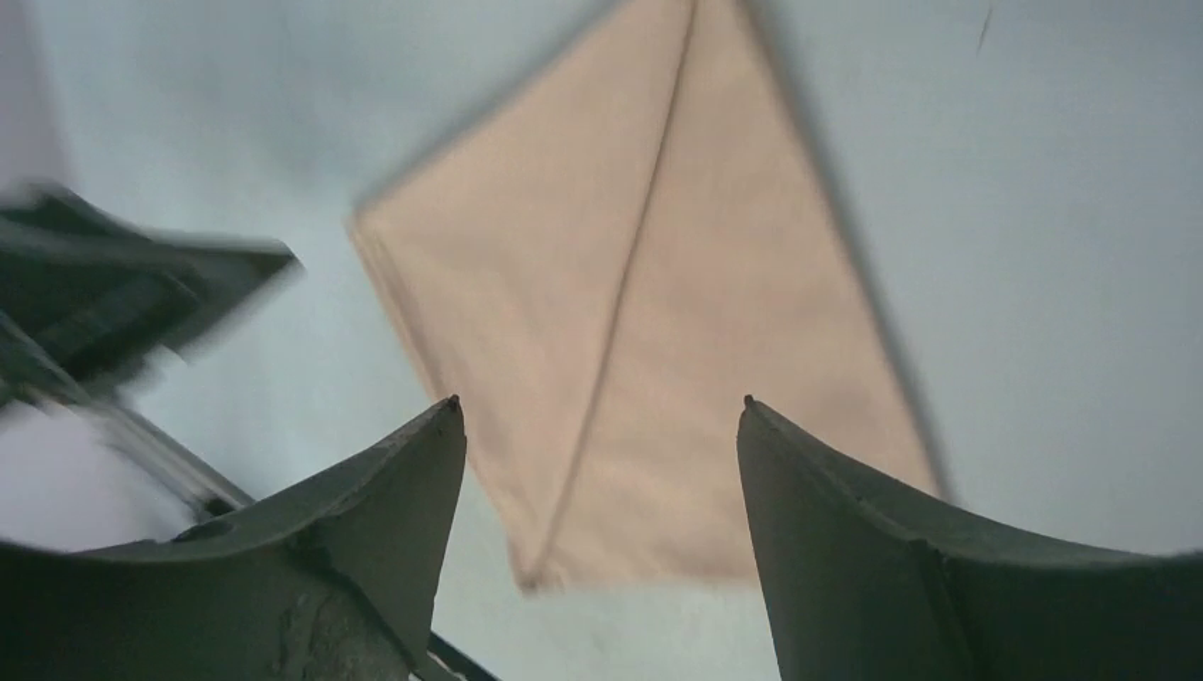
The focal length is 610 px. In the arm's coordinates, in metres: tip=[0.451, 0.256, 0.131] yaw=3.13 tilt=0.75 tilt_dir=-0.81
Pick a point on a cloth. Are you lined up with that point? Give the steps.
Cloth: pixel (612, 273)
Where the gripper would land if lowered vertically: (765, 287)
Error right in the picture ~ -0.071 m
Error up in the picture ~ -0.005 m, after correcting for the viewing angle (in raw pixels, the point is above the landing spot)
Picture right, in the arm's axes = (cos(yaw), sin(yaw)) = (cos(3.13), sin(3.13)) = (-1.000, 0.012)
Picture up, in the arm's axes = (-sin(yaw), cos(yaw)) = (-0.012, -1.000)
Move = error right * picture right + error up * picture up = -0.071 * (-1.000, 0.012) + (-0.005) * (-0.012, -1.000) = (0.071, 0.004) m
New position = tip + move = (0.451, 0.256) + (0.071, 0.004) = (0.522, 0.260) m
Distance to move = sqrt(0.071**2 + 0.004**2) = 0.071 m
Lined up (within 0.02 m)? 0.071 >= 0.02, so no
